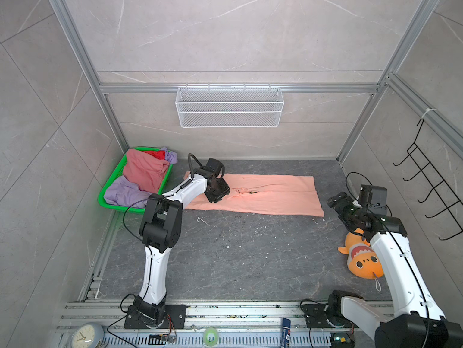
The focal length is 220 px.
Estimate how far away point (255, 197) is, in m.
1.06
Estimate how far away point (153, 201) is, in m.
0.57
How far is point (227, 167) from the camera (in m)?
1.20
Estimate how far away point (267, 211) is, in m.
1.01
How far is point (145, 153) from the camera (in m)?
1.07
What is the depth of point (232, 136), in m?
1.15
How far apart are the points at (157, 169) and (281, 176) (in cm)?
62.3
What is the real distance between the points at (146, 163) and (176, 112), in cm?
31.0
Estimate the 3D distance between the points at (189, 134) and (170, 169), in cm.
22.2
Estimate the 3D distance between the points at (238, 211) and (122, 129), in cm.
72.0
